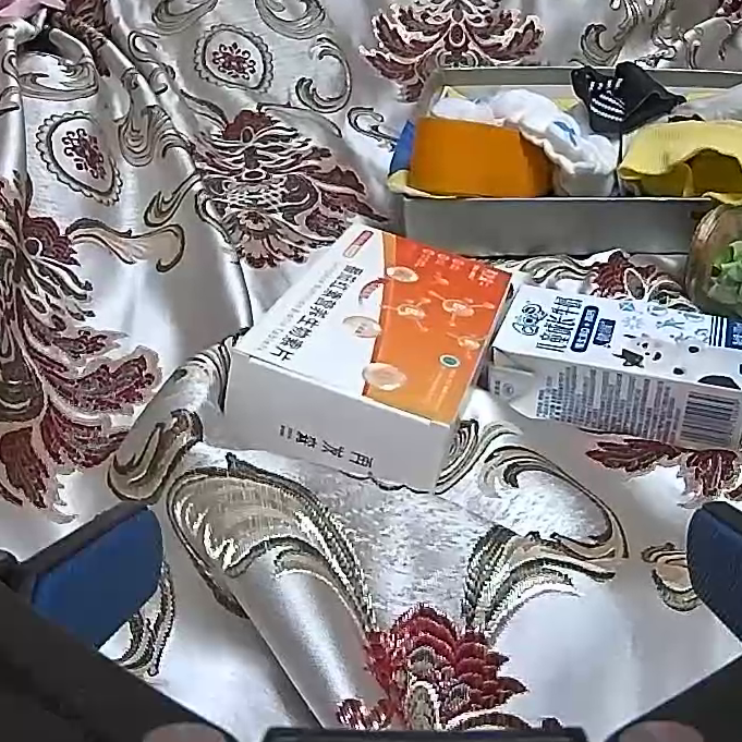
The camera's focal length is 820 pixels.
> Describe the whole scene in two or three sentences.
A shut orange-and-white box and a blue-and-white carton lie on a shiny, silvery fabric with red and brown ornate patterns. Behind them is an open grey box holding small cloth items in white, black, yellow and orange, and a clear container with green contents is partly visible at the right edge. Two blue-padded gripper fingers reach in from the lower corners.
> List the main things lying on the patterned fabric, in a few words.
Orange-and-white box, blue-and-white carton, open grey box of cloth items, clear container with green contents
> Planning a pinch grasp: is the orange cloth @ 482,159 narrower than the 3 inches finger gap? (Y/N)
Y
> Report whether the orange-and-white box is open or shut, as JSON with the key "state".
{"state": "shut"}
